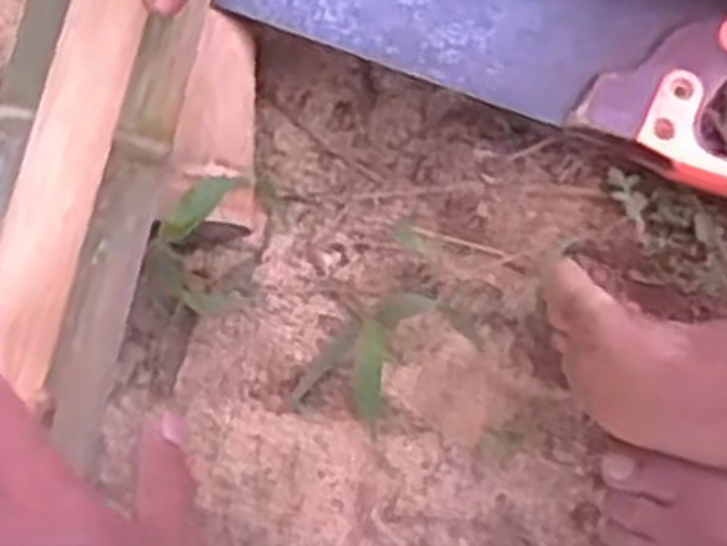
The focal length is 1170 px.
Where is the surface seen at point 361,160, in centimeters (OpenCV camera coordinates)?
(-0.1, -6.6, 68.2)

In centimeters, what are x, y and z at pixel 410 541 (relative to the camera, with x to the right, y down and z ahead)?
(2.6, 14.5, 64.0)

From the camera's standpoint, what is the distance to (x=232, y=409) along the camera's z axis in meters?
0.655

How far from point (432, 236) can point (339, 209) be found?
0.185 ft

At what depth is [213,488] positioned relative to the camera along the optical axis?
2.117ft

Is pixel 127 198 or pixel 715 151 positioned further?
pixel 715 151

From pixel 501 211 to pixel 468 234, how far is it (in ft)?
0.079

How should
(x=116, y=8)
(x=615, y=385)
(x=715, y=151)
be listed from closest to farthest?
(x=116, y=8) < (x=615, y=385) < (x=715, y=151)

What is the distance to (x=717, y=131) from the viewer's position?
67.7cm

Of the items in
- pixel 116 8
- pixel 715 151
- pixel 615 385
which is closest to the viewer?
pixel 116 8

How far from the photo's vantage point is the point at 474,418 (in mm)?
654

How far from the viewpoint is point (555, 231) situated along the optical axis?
67.5cm

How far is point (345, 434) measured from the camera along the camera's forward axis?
2.144 feet

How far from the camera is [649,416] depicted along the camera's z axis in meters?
0.613

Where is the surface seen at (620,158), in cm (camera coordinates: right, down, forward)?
(14.8, -6.6, 66.7)

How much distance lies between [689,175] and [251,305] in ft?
0.847

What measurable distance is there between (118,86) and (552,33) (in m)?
0.283

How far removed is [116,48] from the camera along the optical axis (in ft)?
1.517

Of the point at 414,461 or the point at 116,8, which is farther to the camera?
the point at 414,461

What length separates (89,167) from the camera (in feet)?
1.497

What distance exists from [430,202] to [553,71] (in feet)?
0.336

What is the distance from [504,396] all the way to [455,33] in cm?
20.5
